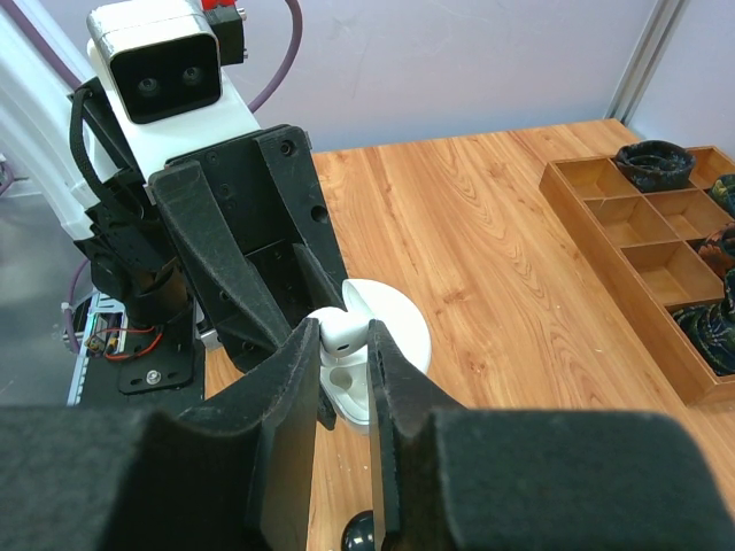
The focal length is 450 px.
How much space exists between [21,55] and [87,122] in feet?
0.192

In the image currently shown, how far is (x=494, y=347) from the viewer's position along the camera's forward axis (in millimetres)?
477

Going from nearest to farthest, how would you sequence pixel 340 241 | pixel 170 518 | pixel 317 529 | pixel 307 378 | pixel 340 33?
pixel 170 518
pixel 307 378
pixel 317 529
pixel 340 241
pixel 340 33

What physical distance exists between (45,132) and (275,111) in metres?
0.415

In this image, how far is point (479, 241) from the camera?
58.2 cm

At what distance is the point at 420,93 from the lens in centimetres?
70.9

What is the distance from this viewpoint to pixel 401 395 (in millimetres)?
85

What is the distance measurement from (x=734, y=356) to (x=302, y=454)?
0.472 meters

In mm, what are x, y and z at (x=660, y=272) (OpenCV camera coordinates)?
(363, 0, 542)

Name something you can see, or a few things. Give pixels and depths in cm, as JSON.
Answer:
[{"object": "white stemmed earbud", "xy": [345, 331], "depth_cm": 14.0}]

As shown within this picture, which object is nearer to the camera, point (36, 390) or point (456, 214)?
point (36, 390)

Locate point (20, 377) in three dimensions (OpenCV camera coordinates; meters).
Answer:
(-0.345, 0.105, 0.443)

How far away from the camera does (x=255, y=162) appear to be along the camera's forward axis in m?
0.203

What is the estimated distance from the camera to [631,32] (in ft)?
2.316

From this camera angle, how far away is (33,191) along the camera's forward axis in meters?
0.637

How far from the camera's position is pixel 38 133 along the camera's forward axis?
30.6 centimetres

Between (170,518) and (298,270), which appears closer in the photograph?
(170,518)

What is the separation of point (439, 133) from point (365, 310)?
2.227ft
